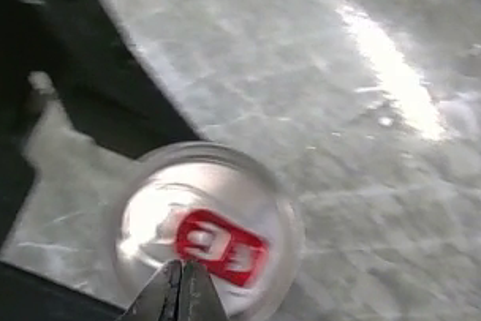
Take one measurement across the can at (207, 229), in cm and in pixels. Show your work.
True size ≈ 5.1 cm
Opposite edges: (114, 205), (299, 253)
Size in the image = √((299 − 114)² + (253 − 205)²) = 191 px
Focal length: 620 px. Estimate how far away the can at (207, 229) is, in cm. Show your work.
Distance from the camera = focal length × true size ÷ size in the image = 620 × 5.1 ÷ 191 = 16.6 cm
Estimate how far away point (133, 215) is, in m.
0.167
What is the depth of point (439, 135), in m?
0.313
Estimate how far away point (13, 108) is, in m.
0.181
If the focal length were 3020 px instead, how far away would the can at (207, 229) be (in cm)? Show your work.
Distance from the camera = focal length × true size ÷ size in the image = 3020 × 5.1 ÷ 191 = 80.6 cm
